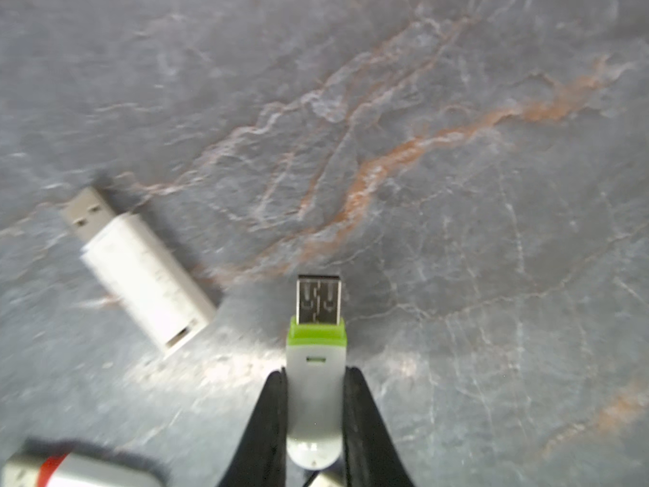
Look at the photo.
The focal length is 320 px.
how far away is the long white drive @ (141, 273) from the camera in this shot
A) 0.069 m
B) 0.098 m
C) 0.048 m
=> B
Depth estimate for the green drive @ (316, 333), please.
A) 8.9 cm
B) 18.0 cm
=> A
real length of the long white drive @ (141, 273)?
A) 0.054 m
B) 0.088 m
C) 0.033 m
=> A
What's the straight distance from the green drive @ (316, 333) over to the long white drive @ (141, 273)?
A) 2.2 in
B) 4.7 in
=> A
